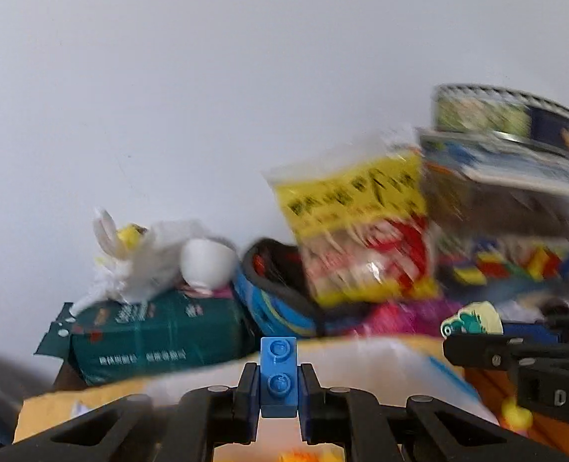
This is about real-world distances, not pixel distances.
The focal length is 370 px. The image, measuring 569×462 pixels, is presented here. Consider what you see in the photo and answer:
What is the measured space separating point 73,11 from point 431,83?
676 mm

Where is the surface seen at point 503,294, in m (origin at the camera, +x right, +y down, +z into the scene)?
(0.343, 0.087, 0.502)

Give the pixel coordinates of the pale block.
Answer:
(473, 320)

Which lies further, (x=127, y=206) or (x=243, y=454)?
(x=127, y=206)

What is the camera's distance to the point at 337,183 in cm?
62.6

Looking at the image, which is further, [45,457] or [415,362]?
[415,362]

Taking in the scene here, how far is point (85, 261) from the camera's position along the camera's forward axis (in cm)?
62.1

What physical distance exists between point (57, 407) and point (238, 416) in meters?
0.40

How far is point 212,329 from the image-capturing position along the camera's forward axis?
1.661ft

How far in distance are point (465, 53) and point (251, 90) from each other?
45.1 centimetres

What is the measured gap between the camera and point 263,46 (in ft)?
1.94

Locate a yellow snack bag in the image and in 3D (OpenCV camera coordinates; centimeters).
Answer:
[358, 233], at (11.4, 0.3, 57.0)

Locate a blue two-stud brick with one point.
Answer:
(278, 377)

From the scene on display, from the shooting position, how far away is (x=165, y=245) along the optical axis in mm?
548

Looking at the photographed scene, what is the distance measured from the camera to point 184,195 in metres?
0.64

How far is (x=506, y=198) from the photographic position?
1.670 feet

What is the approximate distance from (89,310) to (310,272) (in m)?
0.36

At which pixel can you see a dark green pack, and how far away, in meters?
[158, 338], 0.489 meters

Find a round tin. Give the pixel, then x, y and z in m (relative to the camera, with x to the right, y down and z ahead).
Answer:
(502, 118), at (0.296, -0.165, 0.431)

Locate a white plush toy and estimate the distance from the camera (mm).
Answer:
[158, 258], 551 mm

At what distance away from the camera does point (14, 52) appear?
0.49 meters

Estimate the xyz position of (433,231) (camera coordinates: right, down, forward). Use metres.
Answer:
(0.241, -0.005, 0.572)

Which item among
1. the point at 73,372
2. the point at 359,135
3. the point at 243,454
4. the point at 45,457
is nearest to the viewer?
the point at 45,457
